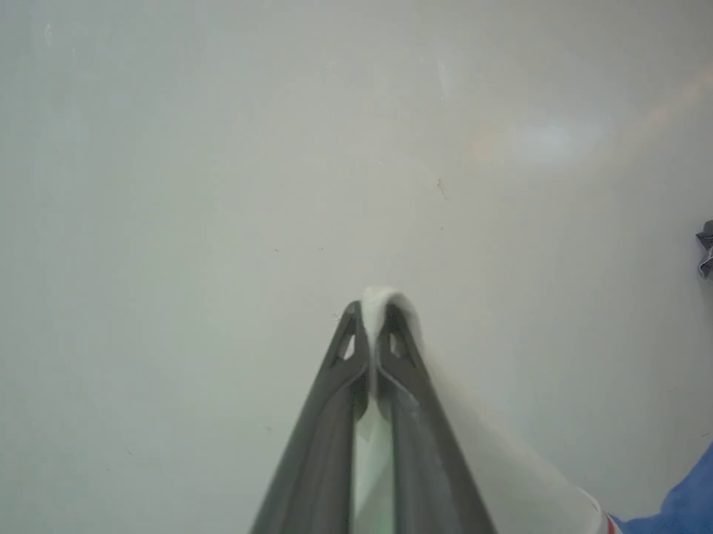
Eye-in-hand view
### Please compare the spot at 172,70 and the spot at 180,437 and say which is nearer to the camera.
The spot at 180,437.

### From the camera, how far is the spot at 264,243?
569 mm.

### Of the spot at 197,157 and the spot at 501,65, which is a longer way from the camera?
The spot at 501,65.

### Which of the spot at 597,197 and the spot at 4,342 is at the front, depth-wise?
The spot at 4,342.

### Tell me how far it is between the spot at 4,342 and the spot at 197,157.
362 mm.

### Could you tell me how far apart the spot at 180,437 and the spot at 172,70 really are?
567 mm.

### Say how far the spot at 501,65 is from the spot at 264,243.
559 mm.

